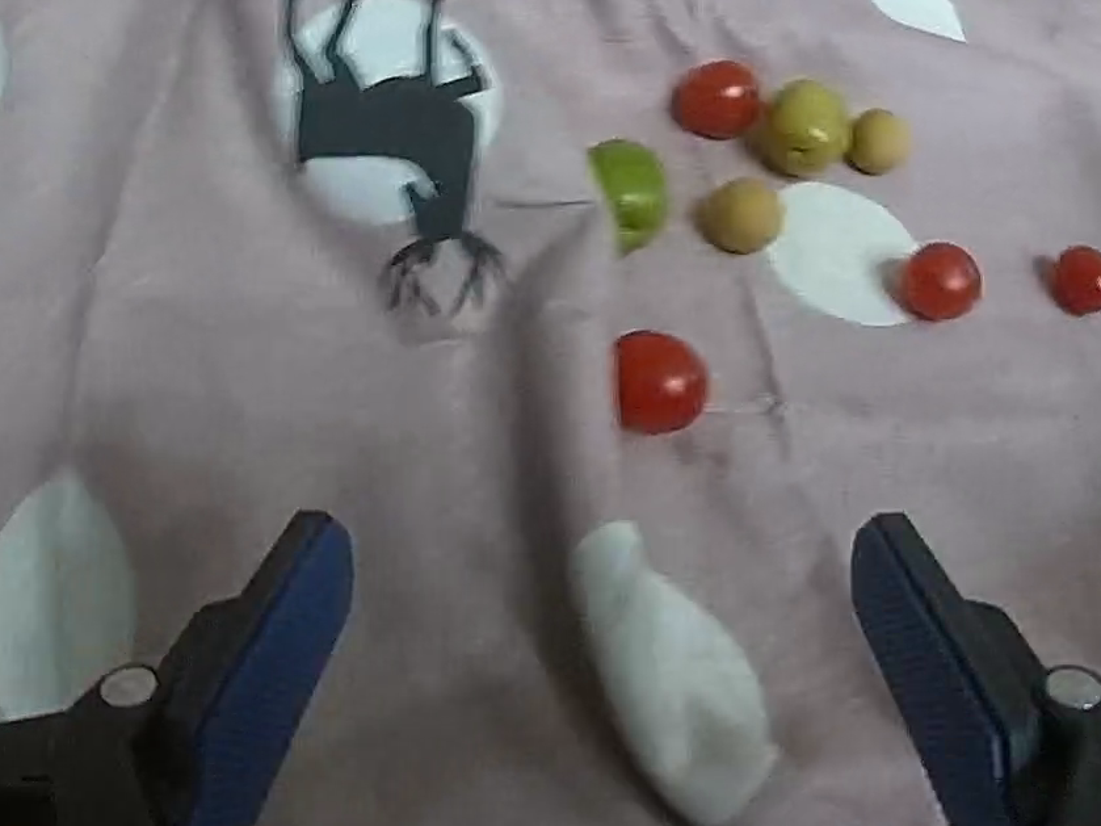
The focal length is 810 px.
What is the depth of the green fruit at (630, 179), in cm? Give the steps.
Physical span ≈ 3.5 cm
Edge pixels: (615, 140), (653, 238)
Span in pixels = √((653 − 615)² + (238 − 140)²) = 105 px
Depth = focal length × physical span ÷ span in pixels = 810 × 3.5 ÷ 105 = 27.0 cm
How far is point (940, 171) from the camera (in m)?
0.329
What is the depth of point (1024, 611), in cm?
19.1
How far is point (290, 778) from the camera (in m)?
0.144
